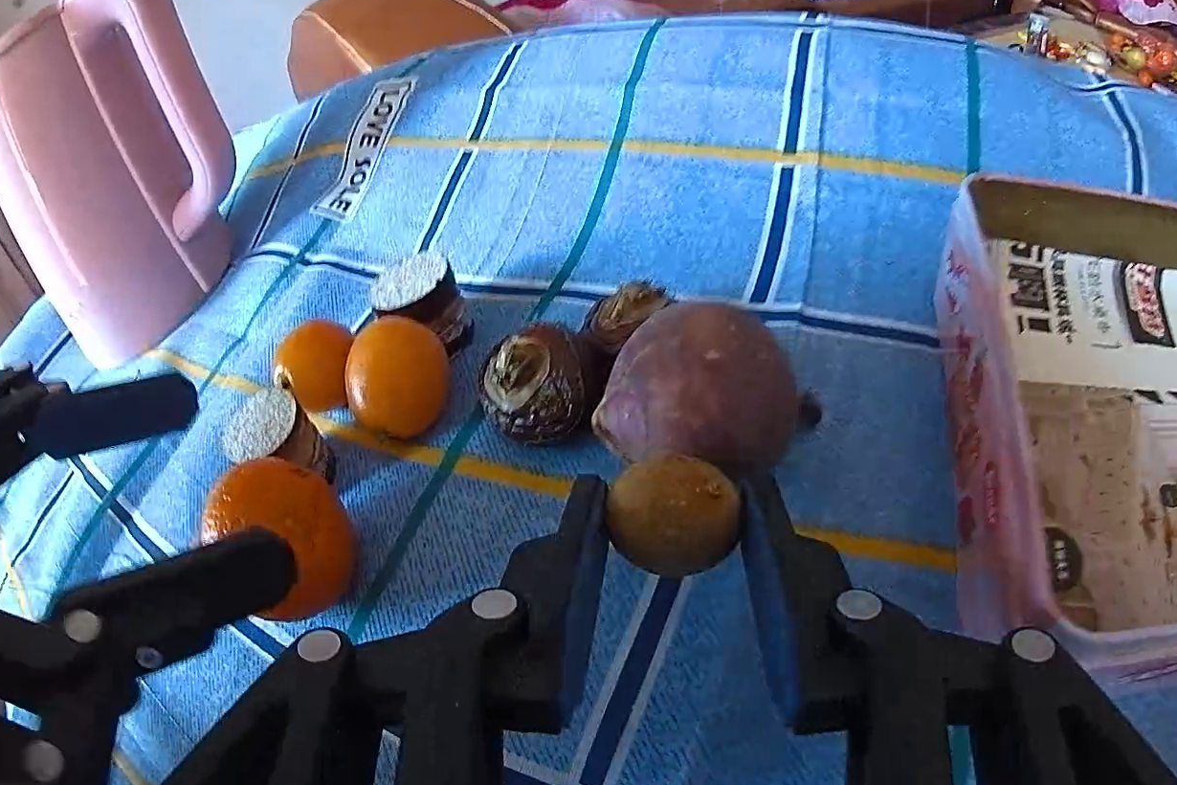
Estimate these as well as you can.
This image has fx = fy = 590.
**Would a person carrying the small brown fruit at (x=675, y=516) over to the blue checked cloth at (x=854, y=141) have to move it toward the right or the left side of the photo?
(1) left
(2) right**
2

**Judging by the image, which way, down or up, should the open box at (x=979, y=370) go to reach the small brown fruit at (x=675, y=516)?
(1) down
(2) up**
1

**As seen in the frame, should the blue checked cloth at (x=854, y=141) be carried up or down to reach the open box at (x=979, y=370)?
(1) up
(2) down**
2

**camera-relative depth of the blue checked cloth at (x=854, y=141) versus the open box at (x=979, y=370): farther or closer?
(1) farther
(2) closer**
1

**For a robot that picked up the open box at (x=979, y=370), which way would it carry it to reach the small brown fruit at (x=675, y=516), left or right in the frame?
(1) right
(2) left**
2

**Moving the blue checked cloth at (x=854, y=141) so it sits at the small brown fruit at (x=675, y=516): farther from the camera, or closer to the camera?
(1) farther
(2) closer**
2

